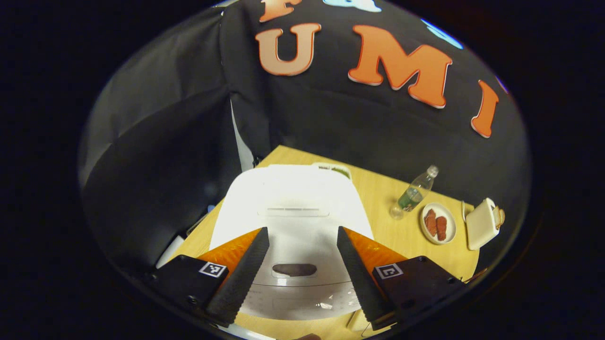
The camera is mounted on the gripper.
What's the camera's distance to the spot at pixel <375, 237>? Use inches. The depth of the spot at pixel <375, 237> is 14.2 inches.
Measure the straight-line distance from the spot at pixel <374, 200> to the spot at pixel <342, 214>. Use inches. The distance from the spot at pixel <374, 200> to the spot at pixel <342, 214> is 11.4 inches.
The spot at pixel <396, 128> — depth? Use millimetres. Looking through the camera, the spot at pixel <396, 128> is about 443 millimetres away.
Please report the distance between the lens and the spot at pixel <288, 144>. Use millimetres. The spot at pixel <288, 144> is at a depth of 771 millimetres.
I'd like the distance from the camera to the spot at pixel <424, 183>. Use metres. Along the camera's viewing axis, the spot at pixel <424, 183> is 0.282 metres out.
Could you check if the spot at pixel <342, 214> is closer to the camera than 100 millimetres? no
